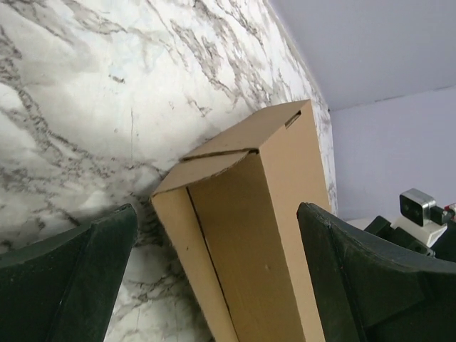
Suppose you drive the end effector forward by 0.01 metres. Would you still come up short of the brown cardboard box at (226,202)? yep
